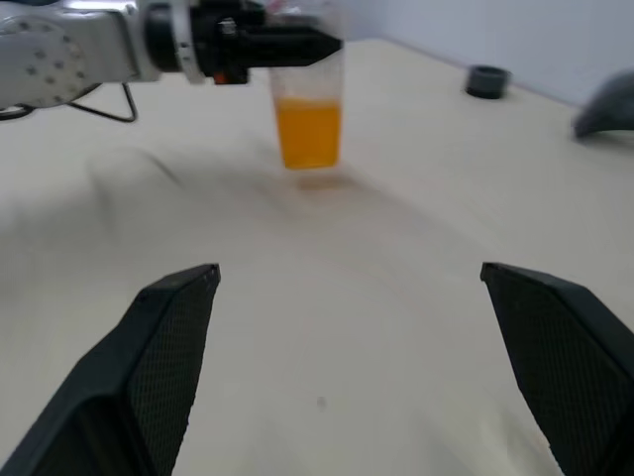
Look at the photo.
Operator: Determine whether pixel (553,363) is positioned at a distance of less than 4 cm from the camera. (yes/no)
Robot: No.
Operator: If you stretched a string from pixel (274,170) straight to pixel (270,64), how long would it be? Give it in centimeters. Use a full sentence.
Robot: The segment joining pixel (274,170) and pixel (270,64) has a length of 11.9 cm.
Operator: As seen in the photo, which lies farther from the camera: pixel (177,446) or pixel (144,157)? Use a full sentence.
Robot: From the camera's viewpoint, the farther of pixel (177,446) and pixel (144,157) is pixel (144,157).
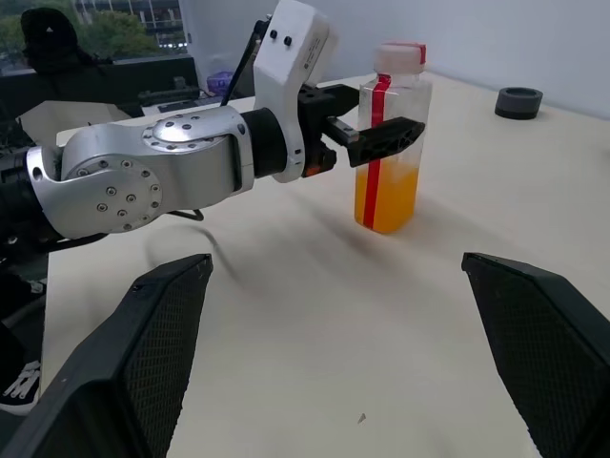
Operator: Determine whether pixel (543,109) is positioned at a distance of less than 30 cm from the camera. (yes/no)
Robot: No.
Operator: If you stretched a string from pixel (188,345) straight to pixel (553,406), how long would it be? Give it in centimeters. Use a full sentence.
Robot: The segment joining pixel (188,345) and pixel (553,406) has a length of 7.3 cm.
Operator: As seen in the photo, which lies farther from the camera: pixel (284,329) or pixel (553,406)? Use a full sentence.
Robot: From the camera's viewpoint, the farther of pixel (284,329) and pixel (553,406) is pixel (284,329).
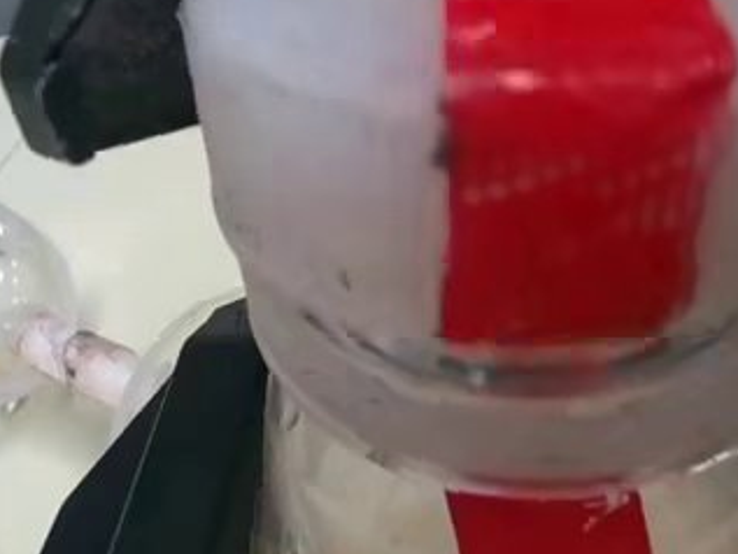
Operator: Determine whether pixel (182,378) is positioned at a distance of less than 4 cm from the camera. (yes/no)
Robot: No.
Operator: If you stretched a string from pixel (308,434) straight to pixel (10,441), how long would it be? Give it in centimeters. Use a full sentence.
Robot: The segment joining pixel (308,434) and pixel (10,441) has a length of 25.4 cm.
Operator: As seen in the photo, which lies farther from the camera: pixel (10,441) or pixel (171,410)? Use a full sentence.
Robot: From the camera's viewpoint, the farther of pixel (10,441) and pixel (171,410) is pixel (10,441).
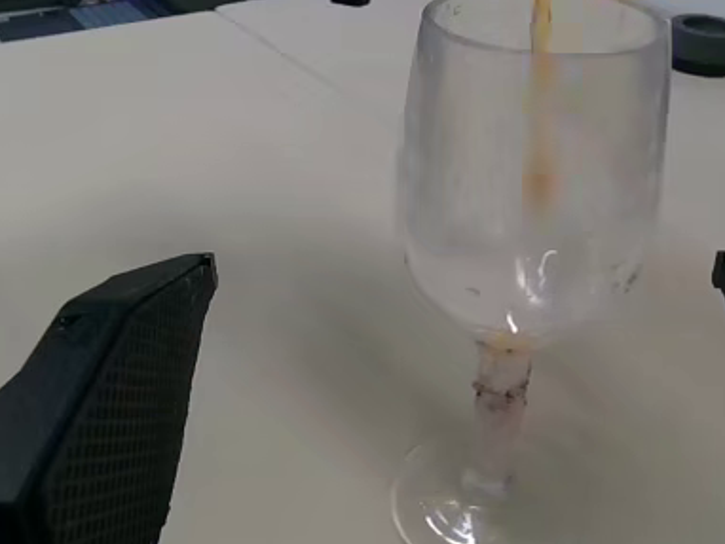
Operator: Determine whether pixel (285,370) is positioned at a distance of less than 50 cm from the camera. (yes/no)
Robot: Yes.
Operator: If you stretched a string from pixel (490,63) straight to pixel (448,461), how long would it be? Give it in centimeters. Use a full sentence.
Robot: The segment joining pixel (490,63) and pixel (448,461) has a length of 17.0 cm.
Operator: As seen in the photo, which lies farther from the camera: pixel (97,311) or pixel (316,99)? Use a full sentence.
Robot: From the camera's viewpoint, the farther of pixel (97,311) and pixel (316,99) is pixel (316,99).
